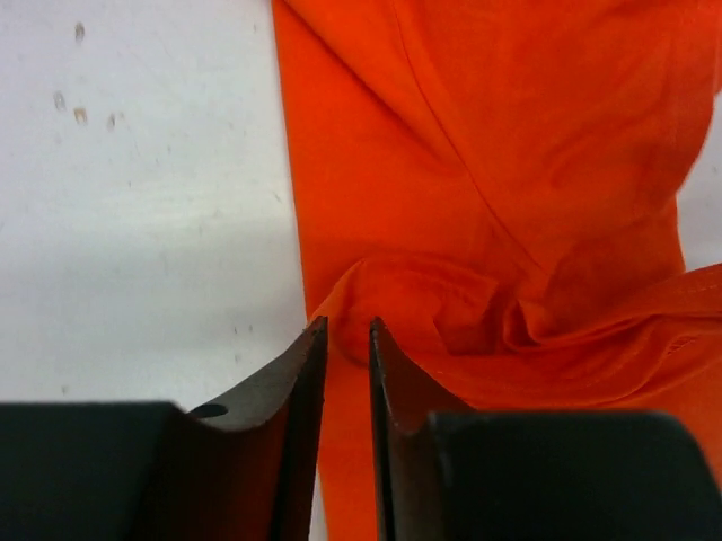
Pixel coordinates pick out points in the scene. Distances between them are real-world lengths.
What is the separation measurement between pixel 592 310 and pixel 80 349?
0.831 feet

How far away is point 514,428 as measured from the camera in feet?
0.109

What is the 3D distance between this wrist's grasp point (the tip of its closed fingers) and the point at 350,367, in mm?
69

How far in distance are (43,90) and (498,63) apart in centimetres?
21.3

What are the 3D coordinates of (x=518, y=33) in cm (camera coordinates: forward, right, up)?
(21.1, 7.3, 11.7)

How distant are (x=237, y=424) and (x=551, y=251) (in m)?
0.191

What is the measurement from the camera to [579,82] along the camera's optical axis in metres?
0.215

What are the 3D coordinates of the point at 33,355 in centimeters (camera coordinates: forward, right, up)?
(20.9, -16.1, -3.9)

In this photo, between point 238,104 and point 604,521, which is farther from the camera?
point 238,104

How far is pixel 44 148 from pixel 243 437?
0.721 ft

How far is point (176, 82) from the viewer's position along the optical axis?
0.674 ft

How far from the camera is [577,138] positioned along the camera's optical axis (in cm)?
21.8

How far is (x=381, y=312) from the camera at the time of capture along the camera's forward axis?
0.211 meters

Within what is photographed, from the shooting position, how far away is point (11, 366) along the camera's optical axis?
209 mm

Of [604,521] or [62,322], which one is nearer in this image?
[604,521]

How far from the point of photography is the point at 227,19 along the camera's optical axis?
20.5 cm

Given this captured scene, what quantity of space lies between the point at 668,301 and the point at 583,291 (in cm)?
3.6

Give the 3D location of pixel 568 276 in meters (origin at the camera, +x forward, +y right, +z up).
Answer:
(0.221, 0.101, -0.001)

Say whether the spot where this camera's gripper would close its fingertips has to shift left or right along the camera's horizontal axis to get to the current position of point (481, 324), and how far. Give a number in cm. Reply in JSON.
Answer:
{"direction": "right", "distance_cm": 6.4}

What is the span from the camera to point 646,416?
0.034 m

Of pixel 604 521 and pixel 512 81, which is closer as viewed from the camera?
pixel 604 521

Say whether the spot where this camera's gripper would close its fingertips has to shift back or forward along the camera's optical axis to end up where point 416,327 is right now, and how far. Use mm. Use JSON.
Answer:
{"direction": "forward", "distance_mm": 63}

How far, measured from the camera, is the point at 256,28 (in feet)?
0.680

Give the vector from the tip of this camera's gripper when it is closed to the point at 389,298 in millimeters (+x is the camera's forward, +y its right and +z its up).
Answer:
(64, 18, 13)

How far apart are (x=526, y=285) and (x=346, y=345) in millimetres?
92
